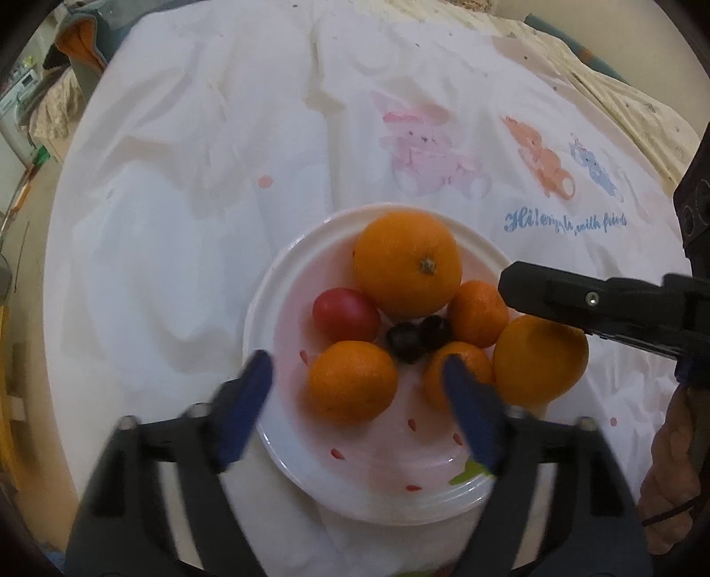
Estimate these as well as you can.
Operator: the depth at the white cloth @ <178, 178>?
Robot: Seen from the camera, the white cloth @ <178, 178> lies at a depth of 16.8 centimetres.
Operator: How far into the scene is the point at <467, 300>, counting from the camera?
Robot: The camera is separated from the point at <467, 300> by 15.4 centimetres.
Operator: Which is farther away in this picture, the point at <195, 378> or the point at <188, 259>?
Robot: Between the point at <195, 378> and the point at <188, 259>, the greater distance from the camera belongs to the point at <188, 259>.
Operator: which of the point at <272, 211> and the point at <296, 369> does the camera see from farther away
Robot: As for the point at <272, 211> and the point at <296, 369>, the farther away is the point at <272, 211>.
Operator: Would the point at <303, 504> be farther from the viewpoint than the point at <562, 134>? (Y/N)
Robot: N.
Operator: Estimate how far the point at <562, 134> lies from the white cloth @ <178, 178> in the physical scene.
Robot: The point at <562, 134> lies at a distance from the white cloth @ <178, 178> of about 51.8 centimetres.
